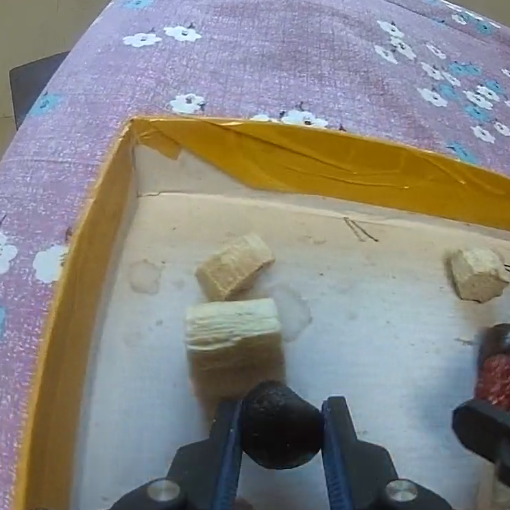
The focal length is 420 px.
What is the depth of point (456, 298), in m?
0.19
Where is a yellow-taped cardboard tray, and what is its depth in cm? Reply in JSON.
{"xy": [355, 165], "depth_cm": 17.7}
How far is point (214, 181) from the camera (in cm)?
17.9
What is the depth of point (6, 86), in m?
1.04
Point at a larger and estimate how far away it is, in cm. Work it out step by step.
Position in the image: (235, 351)
Edges: (184, 341), (280, 326)
Span in pixels = √((280 - 184)² + (341 - 326)²) = 97 px
Actual span ≈ 2.9 cm
Depth = focal length · actual span / span in pixels = 420 · 2.9 / 97 = 12.6 cm
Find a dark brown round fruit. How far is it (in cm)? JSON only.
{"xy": [506, 340], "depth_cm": 15.8}
